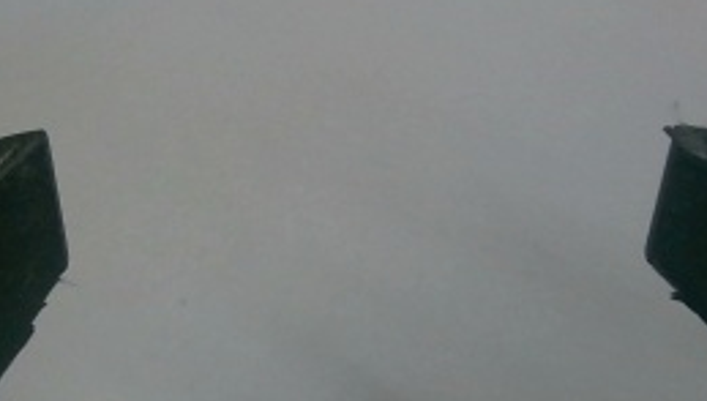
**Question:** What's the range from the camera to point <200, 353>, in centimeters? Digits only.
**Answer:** 16.6

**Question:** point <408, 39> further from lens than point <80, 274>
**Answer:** Yes.

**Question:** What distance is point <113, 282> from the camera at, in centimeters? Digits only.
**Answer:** 18.3

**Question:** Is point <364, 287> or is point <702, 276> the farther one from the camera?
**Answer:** point <364, 287>

